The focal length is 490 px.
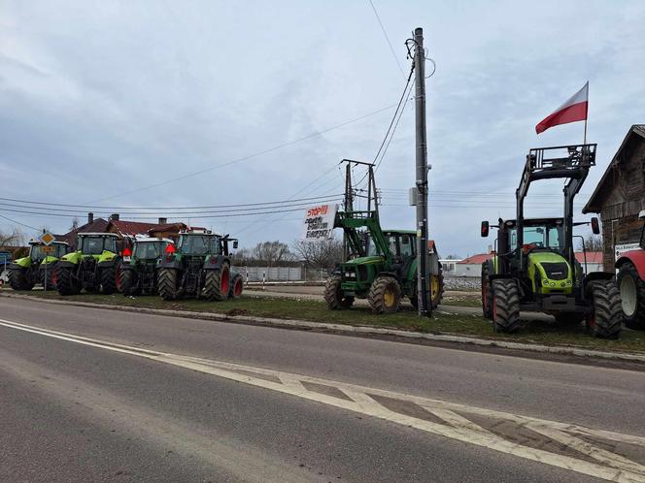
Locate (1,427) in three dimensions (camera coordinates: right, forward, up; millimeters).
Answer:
(-3112, 4789, -1803)

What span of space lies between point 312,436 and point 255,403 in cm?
119

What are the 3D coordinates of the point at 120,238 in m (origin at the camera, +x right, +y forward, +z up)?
(-10.31, 25.27, 0.17)

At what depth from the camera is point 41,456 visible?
161 inches

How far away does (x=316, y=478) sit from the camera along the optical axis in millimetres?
3637

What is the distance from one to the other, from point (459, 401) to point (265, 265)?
73.1 meters

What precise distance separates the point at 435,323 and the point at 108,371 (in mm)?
7564

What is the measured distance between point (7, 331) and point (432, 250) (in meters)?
11.2

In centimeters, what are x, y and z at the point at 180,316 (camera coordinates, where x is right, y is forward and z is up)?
(-430, 1492, -227)

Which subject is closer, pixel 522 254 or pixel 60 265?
pixel 522 254

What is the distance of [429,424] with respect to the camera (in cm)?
476

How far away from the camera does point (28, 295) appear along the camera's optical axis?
78.3ft

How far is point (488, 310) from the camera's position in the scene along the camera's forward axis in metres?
12.8

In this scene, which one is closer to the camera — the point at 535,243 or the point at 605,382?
the point at 605,382

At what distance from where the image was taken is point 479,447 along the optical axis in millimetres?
4176

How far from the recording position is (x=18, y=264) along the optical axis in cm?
2825

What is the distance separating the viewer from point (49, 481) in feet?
11.9

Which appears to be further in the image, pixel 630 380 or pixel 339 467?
pixel 630 380

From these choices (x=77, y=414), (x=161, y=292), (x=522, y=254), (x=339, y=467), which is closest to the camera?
(x=339, y=467)

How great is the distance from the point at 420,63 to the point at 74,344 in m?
11.0

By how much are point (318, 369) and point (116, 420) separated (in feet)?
9.97

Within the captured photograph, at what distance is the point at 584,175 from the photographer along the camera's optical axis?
10.8m

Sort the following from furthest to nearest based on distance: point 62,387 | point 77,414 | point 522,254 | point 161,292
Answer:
point 161,292, point 522,254, point 62,387, point 77,414
